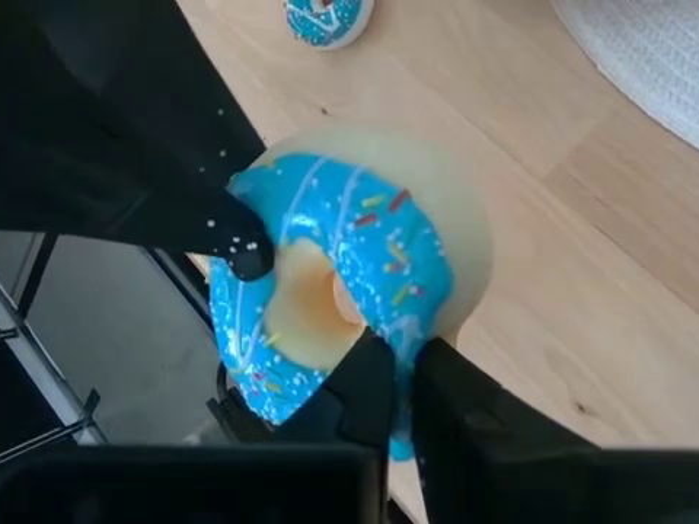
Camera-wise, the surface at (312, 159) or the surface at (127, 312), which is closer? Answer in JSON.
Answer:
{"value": "surface at (312, 159)"}
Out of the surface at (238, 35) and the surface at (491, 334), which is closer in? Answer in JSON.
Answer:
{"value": "surface at (491, 334)"}
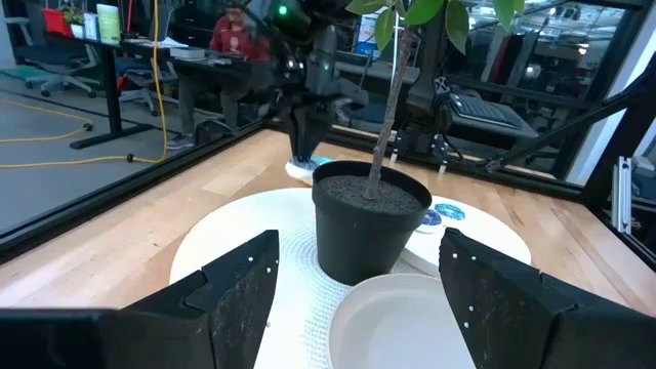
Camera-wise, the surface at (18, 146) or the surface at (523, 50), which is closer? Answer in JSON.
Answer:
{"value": "surface at (18, 146)"}
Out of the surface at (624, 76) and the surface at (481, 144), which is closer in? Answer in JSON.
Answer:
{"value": "surface at (481, 144)"}
